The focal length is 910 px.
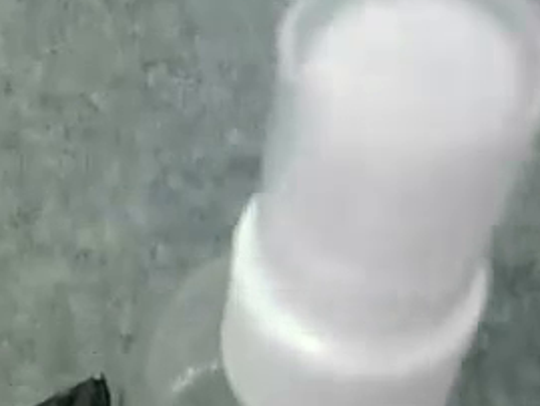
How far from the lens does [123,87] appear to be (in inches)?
10.22

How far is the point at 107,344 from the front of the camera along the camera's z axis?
0.220 m

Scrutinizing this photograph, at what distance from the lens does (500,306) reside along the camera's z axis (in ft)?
0.753

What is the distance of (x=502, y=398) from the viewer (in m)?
0.217

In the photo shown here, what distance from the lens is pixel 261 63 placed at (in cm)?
26.4
